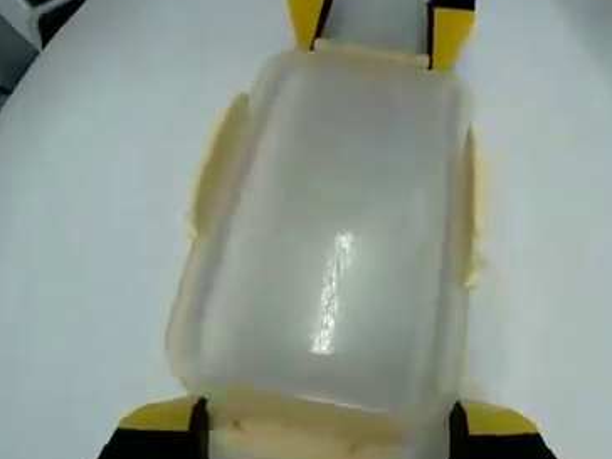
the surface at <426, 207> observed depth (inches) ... 5
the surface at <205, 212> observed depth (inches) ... 5
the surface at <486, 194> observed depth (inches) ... 6
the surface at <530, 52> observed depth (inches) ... 8
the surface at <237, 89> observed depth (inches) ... 7
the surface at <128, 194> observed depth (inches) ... 6
